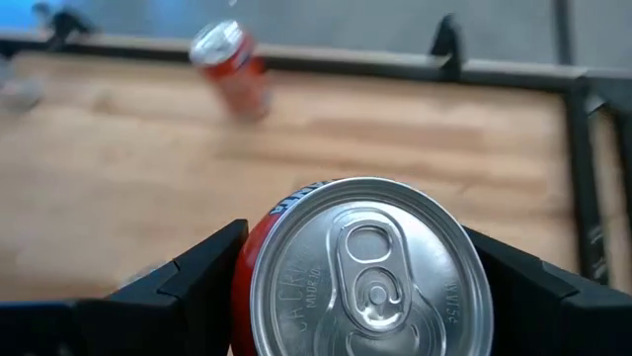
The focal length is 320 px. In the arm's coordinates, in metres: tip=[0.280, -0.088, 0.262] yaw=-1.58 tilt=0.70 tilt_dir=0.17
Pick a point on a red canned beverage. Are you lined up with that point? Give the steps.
Red canned beverage: at (360, 267)
Spot straight below the gripper: (352, 232)
Gap right in the image: about 0.004 m
Gap up in the image: about -0.014 m
Image right, in the arm's axes = (cos(yaw), sin(yaw)) = (cos(-1.58), sin(-1.58)) = (-0.009, -1.000)
Image up, in the arm's axes = (-sin(yaw), cos(yaw)) = (1.000, -0.009)
Move = gap right * image right + gap up * image up = 0.004 * (-0.009, -1.000) + (-0.014) * (1.000, -0.009) = (-0.014, -0.004) m
Goal = tip + move = (0.280, -0.088) + (-0.014, -0.004) = (0.266, -0.092) m
Length of the move = sqrt((-0.014)^2 + (-0.004)^2) = 0.015 m
Lined up (within 0.02 m)? 0.015 < 0.02, so yes
